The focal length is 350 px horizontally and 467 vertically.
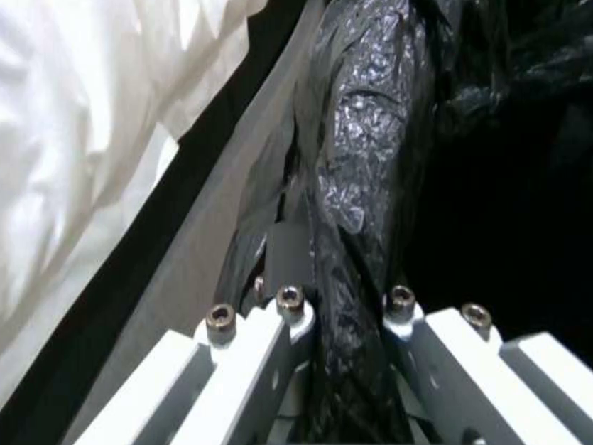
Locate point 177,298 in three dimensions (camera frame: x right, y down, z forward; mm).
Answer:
(-168, 80, 486)

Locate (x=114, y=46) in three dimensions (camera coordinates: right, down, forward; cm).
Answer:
(-17.2, -12.5, 32.1)

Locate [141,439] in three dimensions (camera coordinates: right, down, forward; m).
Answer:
(-0.030, 0.032, 0.067)

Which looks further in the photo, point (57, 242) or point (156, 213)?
point (156, 213)

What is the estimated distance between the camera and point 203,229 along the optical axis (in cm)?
53.7

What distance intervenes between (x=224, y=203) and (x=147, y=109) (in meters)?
0.229

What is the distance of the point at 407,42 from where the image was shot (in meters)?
0.124

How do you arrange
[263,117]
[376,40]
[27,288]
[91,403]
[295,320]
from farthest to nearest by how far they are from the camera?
[263,117]
[91,403]
[27,288]
[376,40]
[295,320]

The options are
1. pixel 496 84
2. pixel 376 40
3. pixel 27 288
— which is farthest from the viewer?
pixel 27 288

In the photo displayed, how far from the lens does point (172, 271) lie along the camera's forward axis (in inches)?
18.73

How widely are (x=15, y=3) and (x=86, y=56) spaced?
56 mm

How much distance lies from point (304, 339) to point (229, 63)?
0.465 metres

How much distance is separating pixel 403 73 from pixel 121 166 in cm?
31.3

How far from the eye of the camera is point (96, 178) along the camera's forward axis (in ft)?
1.048

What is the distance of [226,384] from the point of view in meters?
0.073

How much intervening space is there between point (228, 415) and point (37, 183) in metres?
0.283

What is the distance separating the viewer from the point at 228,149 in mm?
621

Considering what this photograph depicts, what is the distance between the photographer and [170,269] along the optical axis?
0.474m

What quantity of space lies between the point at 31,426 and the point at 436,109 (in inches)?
15.06

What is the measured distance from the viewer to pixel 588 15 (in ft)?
0.497

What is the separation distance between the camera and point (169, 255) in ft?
1.561

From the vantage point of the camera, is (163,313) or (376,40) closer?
(376,40)

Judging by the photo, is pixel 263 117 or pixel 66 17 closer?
pixel 66 17
